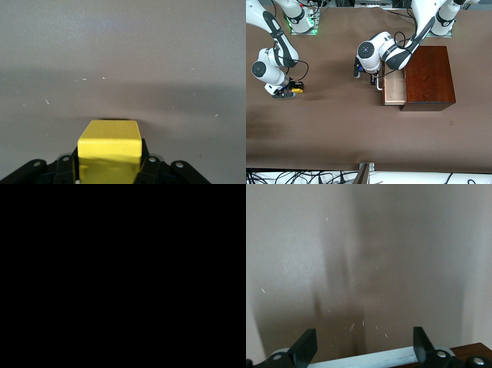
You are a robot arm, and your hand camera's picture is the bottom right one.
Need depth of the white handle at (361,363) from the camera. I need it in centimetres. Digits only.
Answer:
14.7
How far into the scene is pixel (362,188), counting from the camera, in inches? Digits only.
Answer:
9.5
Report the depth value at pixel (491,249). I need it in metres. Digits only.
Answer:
0.294
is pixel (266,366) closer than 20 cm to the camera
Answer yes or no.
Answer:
Yes.
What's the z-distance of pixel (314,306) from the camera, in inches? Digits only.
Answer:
10.6
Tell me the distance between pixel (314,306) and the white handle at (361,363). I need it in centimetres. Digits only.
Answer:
15.0
